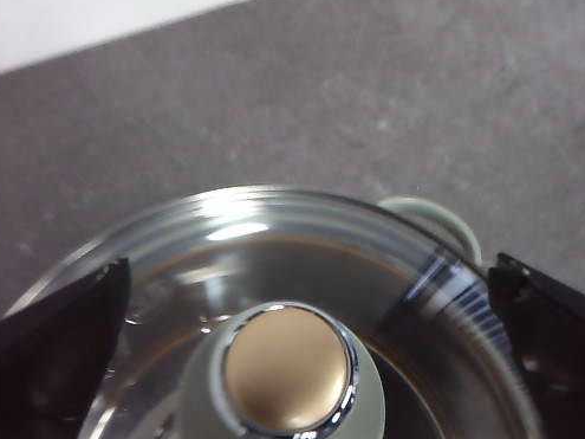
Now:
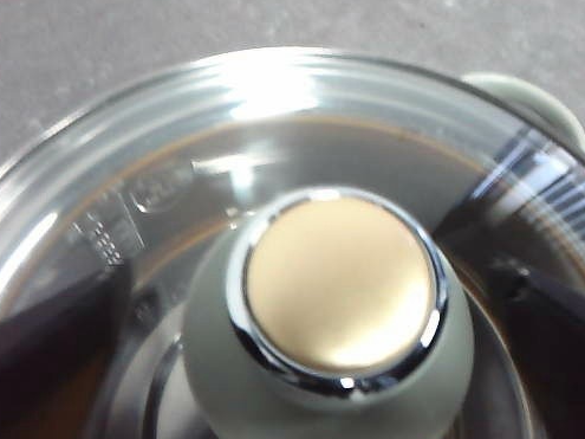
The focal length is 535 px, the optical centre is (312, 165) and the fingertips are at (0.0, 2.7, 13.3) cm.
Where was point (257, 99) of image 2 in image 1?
[226, 229]
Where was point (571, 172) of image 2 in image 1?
[475, 284]
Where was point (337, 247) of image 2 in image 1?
[285, 345]
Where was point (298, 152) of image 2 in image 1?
[257, 268]
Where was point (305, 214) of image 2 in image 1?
[262, 322]
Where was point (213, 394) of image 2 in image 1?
out of view
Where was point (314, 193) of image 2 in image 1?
[269, 307]
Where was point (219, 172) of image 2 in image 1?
[195, 288]
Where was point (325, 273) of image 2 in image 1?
[277, 363]
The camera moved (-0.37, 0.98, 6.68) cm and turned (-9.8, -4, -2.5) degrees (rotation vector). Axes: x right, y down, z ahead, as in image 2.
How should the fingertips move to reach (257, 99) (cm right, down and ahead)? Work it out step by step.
Same point in image 1: (226, 229)
Lens distortion: small
Without the rotation = (226, 229) rotated by (9.8, 4, 2.5) degrees = (264, 134)
Parallax in y = 134 − 99 = 35 px
Pixels from centre = 134 − 165 = -31 px
Depth = (focal length × move down − pixels from centre × move ahead) / parallax = (535 × 0.98 − (-31) × 6.68) / 35 = (524.3 − (-207.08)) / 35 = 731.38 / 35 = 20.9 cm
Right of the camera = (x − centre x) × depth / focal length = (257 − 312) × 20.9 / 535 = -2.1 cm
Down from the camera = (y − centre y) × depth / focal length = (99 − 165) × 20.9 / 535 = -2.6 cm
Offset = (right, down, depth) − fingertips = (-2.1, -2.6, 20.9) − (0.0, 2.7, 13.3) = (-2.1, -5.3, 7.6) cm
Between the fingers? no
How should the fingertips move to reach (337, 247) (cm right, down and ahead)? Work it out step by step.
Same point in image 1: (285, 345)
Lens distortion: small
Without the rotation = (285, 345) rotated by (9.8, 4, 2.5) degrees = (317, 247)
Parallax in x = 317 − 337 = -20 px
Pixels from centre = 317 − 312 = 5 px
Depth = (focal length × move right − pixels from centre × move ahead) / parallax = (535 × (-0.37) − 5 × 6.68) / (-20) = (-197.95 − 33.4) / (-20) = -231.35 / (-20) = 11.6 cm
Right of the camera = (x − centre x) × depth / focal length = (337 − 312) × 11.6 / 535 = 0.5 cm
Down from the camera = (y − centre y) × depth / focal length = (247 − 165) × 11.6 / 535 = 1.8 cm
Offset = (right, down, depth) − fingertips = (0.5, 1.8, 11.6) − (0.0, 2.7, 13.3) = (0.5, -0.9, -1.7) cm
Between the fingers? maybe
